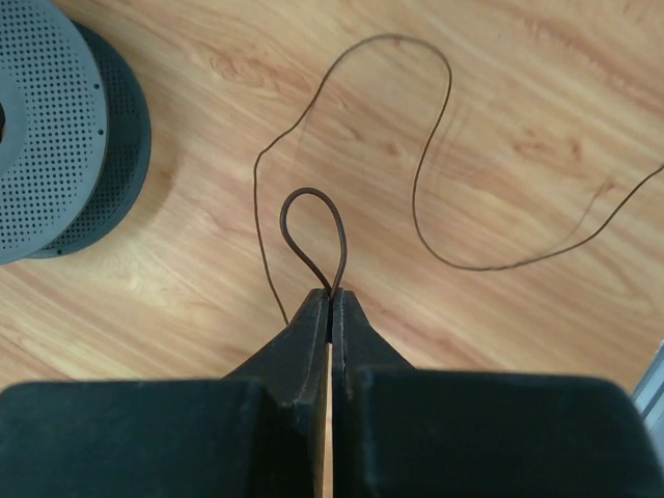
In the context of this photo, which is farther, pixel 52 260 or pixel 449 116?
pixel 52 260

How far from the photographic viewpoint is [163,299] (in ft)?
1.20

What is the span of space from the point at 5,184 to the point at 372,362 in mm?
320

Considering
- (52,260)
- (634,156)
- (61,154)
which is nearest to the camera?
(61,154)

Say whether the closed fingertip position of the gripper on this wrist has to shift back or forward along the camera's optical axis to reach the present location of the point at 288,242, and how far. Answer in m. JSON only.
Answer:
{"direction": "forward", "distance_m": 0.203}

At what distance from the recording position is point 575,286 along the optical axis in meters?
0.35

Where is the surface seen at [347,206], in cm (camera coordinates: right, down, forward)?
(1.2, -3.3, 35.4)

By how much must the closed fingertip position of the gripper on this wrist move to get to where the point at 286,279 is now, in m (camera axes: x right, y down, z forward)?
(-0.030, 0.008, 0.212)

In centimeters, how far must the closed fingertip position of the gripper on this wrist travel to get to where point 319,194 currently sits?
21.3

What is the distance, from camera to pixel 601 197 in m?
0.34

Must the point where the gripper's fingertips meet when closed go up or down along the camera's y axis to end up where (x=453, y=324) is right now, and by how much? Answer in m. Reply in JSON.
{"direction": "down", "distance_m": 0.043}

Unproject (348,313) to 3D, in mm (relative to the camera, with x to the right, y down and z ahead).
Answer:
(4, 17, 116)

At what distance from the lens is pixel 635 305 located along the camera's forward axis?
350 mm

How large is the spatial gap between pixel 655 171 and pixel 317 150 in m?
0.26

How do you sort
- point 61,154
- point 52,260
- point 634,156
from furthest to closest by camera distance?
point 52,260 > point 634,156 > point 61,154

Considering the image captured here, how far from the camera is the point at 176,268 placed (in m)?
0.36

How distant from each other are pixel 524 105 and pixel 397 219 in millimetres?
131

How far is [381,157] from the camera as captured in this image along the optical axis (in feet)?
1.15

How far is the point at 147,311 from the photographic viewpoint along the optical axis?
0.37 meters

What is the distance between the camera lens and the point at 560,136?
0.34m

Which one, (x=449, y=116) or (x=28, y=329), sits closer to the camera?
(x=449, y=116)

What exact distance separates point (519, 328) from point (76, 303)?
36.5 cm

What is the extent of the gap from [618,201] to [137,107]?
38.6cm

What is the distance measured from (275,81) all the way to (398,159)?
0.12 metres

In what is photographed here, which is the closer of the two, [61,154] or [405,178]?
[61,154]

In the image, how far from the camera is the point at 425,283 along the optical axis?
14.02 inches

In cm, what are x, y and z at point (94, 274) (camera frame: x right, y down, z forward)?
(-19.7, 2.1, 36.8)
